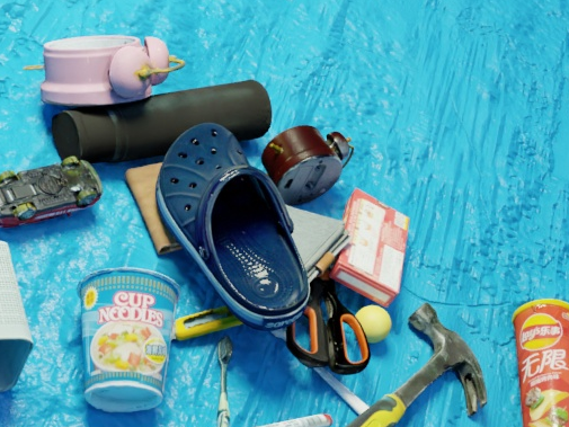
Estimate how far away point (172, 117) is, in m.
1.09
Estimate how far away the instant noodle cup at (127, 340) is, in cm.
94.5
